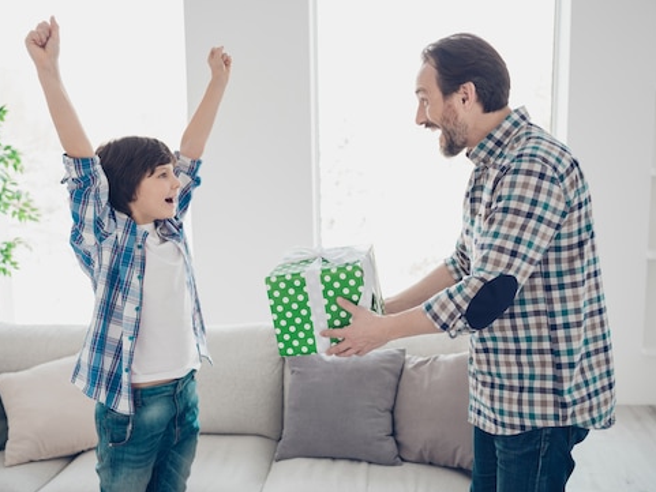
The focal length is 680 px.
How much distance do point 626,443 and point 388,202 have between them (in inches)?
69.1

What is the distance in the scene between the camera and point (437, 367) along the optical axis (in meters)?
2.21

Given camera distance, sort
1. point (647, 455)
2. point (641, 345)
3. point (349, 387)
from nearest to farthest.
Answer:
1. point (349, 387)
2. point (647, 455)
3. point (641, 345)

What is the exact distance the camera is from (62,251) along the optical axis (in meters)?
4.16

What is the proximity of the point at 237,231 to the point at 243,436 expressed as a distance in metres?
1.67

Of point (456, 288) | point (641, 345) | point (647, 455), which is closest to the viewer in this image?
point (456, 288)

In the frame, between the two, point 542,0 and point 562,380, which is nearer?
point 562,380

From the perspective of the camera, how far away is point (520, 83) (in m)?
3.86

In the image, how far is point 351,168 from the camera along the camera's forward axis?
3991 millimetres

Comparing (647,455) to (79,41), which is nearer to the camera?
(647,455)

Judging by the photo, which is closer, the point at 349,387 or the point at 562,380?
the point at 562,380

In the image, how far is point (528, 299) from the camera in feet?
4.58

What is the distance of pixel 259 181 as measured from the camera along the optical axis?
3.78 metres

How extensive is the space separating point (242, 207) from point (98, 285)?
2251 millimetres

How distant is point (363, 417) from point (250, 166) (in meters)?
1.98

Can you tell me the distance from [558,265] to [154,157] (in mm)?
947

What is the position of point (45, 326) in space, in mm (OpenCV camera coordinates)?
(-1072, 306, 2514)

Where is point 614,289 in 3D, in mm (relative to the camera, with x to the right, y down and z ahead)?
(1520, 233, 3691)

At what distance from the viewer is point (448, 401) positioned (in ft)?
6.99

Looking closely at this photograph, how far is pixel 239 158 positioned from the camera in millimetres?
3763

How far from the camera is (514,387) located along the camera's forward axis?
1.41 meters

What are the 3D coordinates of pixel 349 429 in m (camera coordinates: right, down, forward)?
(0.07, 0.58, 2.13)

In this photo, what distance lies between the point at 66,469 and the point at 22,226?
2.47 meters
